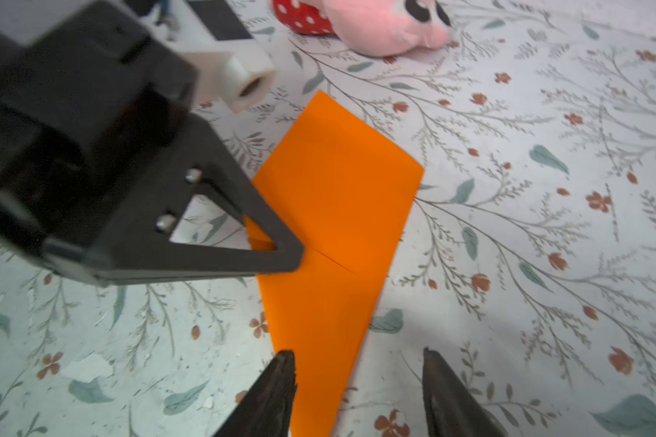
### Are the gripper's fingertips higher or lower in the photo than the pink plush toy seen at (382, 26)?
Lower

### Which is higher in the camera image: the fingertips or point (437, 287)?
Point (437, 287)

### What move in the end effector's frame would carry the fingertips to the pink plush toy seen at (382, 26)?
Right 2.4 centimetres, up 12.9 centimetres, forward 21.6 centimetres

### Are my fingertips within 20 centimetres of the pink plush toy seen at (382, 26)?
No

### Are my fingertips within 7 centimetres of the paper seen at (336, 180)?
No

